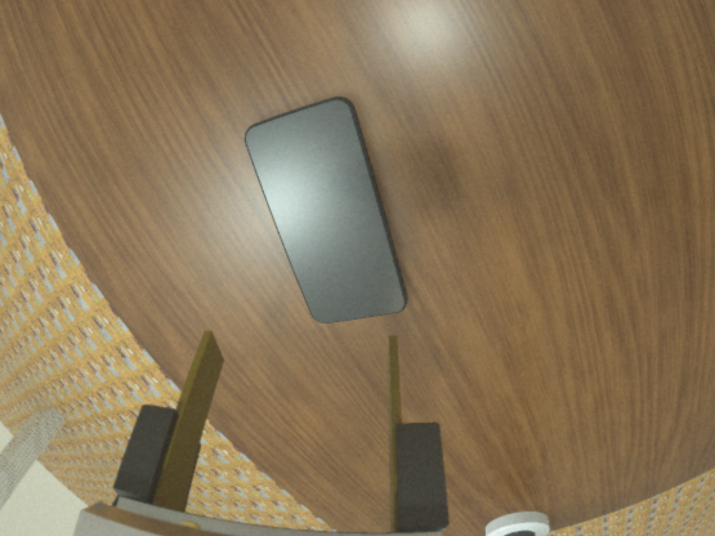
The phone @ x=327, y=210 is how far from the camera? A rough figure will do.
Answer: about 0.24 meters
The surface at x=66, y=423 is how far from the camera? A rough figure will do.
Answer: about 1.85 meters
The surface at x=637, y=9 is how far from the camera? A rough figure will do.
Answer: about 0.15 meters
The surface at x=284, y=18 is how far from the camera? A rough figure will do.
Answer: about 0.19 meters
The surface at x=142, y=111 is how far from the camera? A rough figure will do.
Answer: about 0.23 meters
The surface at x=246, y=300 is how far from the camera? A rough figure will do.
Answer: about 0.29 meters
